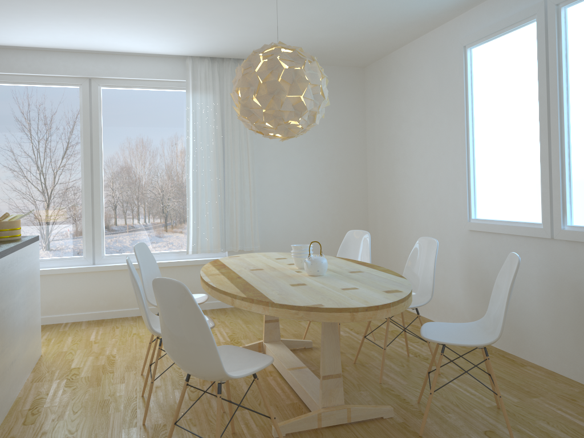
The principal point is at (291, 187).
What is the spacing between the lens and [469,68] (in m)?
4.15

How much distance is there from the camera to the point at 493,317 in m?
2.76

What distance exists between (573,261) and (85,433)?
3049 millimetres

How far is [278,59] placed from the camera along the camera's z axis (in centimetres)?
305

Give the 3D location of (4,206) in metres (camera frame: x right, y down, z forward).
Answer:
(-2.82, 0.19, 4.95)

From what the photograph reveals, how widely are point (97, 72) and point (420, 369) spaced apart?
4.11 m

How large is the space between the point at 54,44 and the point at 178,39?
3.92 feet

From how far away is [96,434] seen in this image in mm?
2654

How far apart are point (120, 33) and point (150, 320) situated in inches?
107

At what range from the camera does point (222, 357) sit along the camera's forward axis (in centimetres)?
244

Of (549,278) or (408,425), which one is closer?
(408,425)

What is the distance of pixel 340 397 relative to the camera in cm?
272

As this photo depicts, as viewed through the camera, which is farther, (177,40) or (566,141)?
(177,40)

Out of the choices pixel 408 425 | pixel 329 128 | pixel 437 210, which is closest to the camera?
pixel 408 425

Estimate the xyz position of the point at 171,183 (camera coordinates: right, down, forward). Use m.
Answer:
(-1.29, -0.04, 5.43)

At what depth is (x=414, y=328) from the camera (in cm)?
451

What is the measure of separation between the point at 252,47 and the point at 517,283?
3.23 metres

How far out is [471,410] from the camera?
283 centimetres

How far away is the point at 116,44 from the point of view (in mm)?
4862

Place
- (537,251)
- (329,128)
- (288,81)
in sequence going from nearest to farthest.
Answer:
(288,81) → (537,251) → (329,128)

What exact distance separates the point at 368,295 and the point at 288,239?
324 centimetres

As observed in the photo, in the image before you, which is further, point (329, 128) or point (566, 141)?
point (329, 128)

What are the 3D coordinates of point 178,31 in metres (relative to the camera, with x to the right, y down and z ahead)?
(-1.01, -1.39, 4.52)
